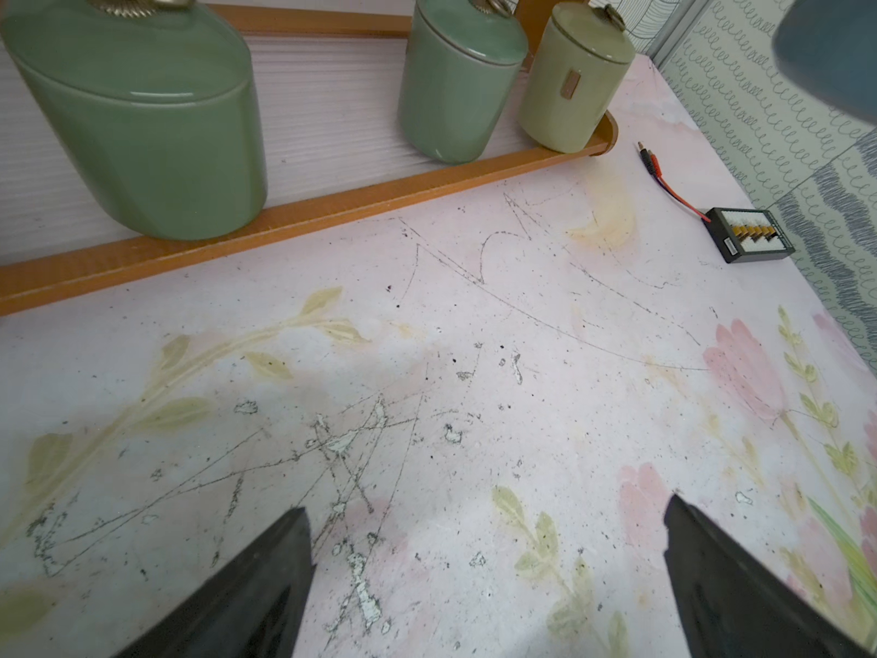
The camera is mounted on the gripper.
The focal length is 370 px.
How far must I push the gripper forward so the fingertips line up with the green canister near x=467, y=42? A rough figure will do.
22 cm
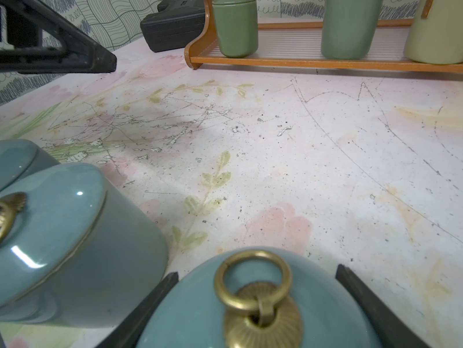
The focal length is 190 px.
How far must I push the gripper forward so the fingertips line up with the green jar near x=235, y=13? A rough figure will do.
32 cm
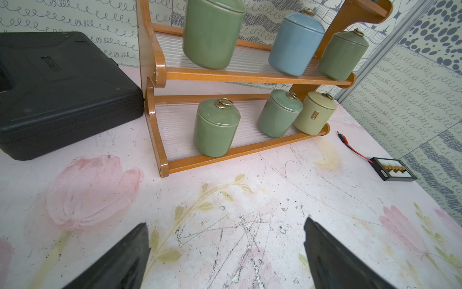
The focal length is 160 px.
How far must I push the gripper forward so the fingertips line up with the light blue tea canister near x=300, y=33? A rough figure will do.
24 cm
